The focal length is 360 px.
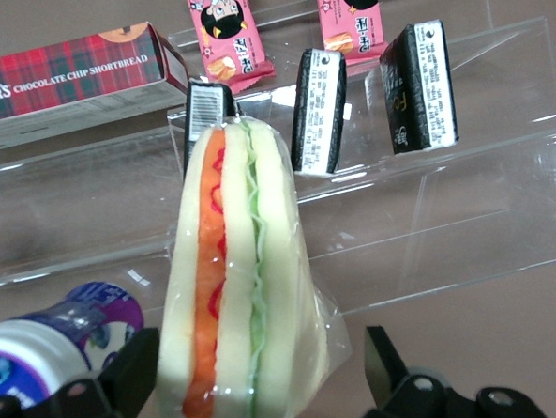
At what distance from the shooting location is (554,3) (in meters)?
0.339

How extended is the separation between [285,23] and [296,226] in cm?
26.6

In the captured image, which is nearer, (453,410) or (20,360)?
(453,410)

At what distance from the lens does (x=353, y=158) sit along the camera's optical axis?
35.0 centimetres

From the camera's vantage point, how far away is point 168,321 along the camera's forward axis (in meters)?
0.137

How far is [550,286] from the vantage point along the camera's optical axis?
0.358 meters

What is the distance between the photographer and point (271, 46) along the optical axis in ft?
1.142

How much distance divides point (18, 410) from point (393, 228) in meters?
0.320

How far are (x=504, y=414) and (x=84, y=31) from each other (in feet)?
1.394

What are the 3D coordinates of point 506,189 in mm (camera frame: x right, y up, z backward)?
(229, 20, -353)

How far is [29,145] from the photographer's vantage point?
1.158 ft

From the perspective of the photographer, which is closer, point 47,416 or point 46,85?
point 47,416

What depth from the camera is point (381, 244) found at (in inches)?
14.18

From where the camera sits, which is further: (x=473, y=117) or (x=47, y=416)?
(x=473, y=117)

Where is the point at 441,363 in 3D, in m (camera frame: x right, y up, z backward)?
(0.169, -0.159, -0.367)

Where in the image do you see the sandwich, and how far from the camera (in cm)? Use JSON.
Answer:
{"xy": [243, 282], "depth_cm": 13.9}

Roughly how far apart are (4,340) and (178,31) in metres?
0.308

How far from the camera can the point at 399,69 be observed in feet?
0.731
